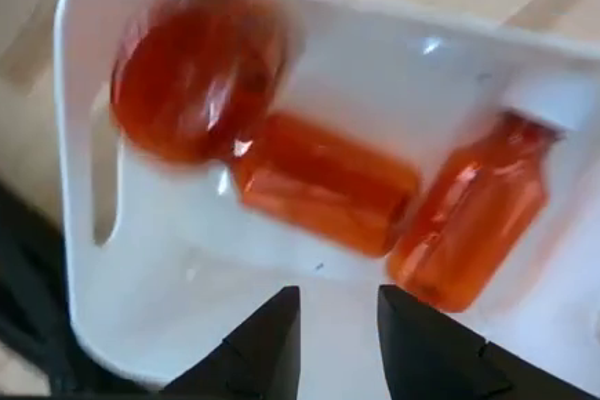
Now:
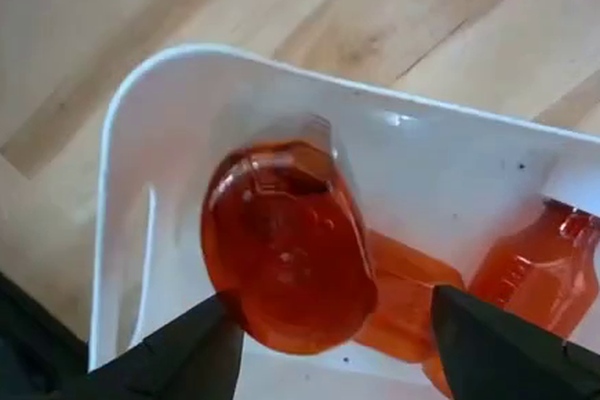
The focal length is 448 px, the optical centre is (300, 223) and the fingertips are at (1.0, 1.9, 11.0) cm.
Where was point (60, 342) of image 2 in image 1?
[54, 244]
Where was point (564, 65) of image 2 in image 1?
out of view
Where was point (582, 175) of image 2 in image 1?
[540, 85]
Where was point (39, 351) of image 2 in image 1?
[39, 252]
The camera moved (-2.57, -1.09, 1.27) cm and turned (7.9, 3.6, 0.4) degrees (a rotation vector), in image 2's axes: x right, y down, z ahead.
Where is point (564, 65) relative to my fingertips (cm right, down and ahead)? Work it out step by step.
Match in image 1: out of view, so can't triangulate
Depth ≈ 16.5 cm
Right of the camera ≈ 9.9 cm
Down from the camera ≈ -5.9 cm
From the fingertips = (right, down, depth) − fingertips = (9.9, -5.9, 16.5) − (1.0, 1.9, 11.0) = (8.9, -7.8, 5.5) cm
Between the fingers? no
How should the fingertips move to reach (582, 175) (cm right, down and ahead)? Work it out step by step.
Match in image 1: (540, 85)
Lens distortion: small
Corrected for the turn = (540, 85) rotated by (-7.9, -3.6, -0.4) degrees = (497, 152)
Shift in x = 497 − 582 = -85 px
Pixels from centre = 497 − 300 = 197 px
Depth = (focal length × move right − pixels from centre × move ahead) / shift = (448 × (-2.57) − 197 × 1.27) / (-85) = (-1151.36 − 250.19) / (-85) = -1401.55 / (-85) = 16.5 cm
Right of the camera = (x − centre x) × depth / focal length = (582 − 300) × 16.5 / 448 = 10.4 cm
Down from the camera = (y − centre y) × depth / focal length = (175 − 223) × 16.5 / 448 = -1.8 cm
From the fingertips = (right, down, depth) − fingertips = (10.4, -1.8, 16.5) − (1.0, 1.9, 11.0) = (9.4, -3.7, 5.5) cm
Between the fingers? no
